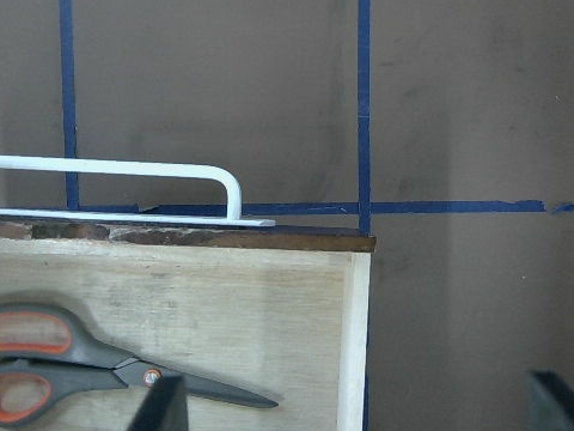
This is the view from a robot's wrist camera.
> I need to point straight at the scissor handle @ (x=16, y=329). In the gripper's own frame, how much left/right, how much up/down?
left: 0.196m, then down: 0.052m
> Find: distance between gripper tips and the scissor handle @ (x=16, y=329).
roughly 0.273m
